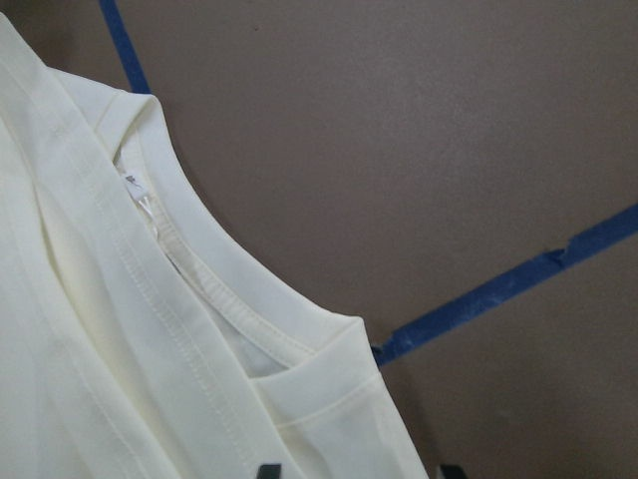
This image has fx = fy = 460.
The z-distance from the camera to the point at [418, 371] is 181 mm.
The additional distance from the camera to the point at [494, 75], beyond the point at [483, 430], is 45 mm.
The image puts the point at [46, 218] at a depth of 249 mm.
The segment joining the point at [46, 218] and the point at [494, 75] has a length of 241 mm.
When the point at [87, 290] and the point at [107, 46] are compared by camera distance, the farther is the point at [107, 46].
